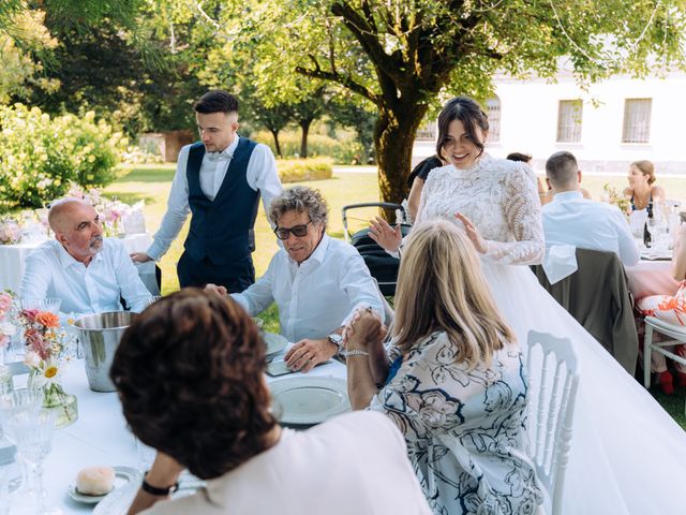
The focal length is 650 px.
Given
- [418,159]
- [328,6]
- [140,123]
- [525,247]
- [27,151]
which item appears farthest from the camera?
[140,123]

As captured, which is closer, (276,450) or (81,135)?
(276,450)

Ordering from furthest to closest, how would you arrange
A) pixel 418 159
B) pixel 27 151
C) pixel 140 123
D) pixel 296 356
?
pixel 140 123 > pixel 418 159 > pixel 27 151 > pixel 296 356

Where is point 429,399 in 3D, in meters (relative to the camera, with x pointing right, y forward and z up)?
(0.20, 1.47, -0.32)

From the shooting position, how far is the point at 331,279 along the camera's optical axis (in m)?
2.55

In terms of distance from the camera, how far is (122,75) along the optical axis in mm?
23125

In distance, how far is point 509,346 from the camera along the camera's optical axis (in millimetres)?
1606

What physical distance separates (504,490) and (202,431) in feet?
3.16

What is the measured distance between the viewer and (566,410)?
5.43ft

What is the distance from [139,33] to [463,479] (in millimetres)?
1968

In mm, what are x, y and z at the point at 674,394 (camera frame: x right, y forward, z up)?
(1987, 3885, -818)

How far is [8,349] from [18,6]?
1.08 m

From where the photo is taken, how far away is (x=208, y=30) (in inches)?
249

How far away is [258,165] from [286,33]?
3.45 m

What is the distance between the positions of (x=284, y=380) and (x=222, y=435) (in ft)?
3.28

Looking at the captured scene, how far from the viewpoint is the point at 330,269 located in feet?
8.39

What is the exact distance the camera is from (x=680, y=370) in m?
3.92

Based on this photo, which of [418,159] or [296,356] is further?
[418,159]

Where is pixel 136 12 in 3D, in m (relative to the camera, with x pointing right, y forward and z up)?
(-0.76, 2.38, 0.90)

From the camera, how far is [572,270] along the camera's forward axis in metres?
3.67

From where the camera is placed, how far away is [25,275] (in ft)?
8.84

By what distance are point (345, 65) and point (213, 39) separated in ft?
4.99
